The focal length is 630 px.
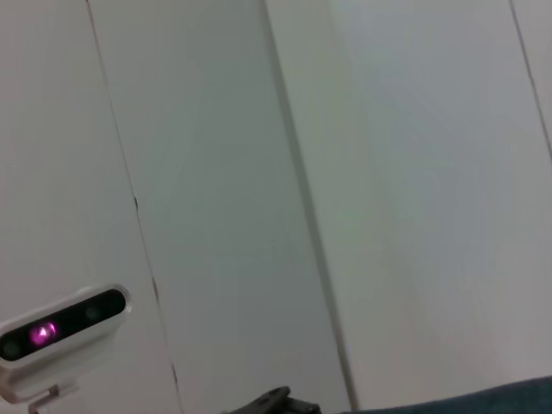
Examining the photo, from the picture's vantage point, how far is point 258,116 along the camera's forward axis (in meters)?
1.392

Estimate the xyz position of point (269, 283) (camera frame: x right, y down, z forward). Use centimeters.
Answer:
(-1.5, 16.9, 138.4)

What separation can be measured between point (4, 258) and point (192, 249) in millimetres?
381

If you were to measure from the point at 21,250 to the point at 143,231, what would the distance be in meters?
0.248

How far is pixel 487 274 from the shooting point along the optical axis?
74.4 cm

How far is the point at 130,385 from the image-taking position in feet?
4.375

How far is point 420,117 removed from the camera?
79.8 cm

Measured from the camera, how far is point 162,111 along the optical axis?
1.367 metres

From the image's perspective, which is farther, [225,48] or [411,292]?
[225,48]

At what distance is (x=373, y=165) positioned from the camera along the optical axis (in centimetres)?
98.1

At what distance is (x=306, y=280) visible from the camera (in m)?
1.395

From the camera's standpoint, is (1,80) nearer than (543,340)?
No

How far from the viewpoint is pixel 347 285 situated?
1.243 meters

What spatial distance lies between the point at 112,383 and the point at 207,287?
0.900 feet

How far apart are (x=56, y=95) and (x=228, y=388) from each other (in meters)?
0.725

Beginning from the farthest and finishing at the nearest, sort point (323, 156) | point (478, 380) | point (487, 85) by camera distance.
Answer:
point (323, 156), point (478, 380), point (487, 85)

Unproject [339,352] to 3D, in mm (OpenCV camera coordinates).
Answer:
(140, 318, 1381)

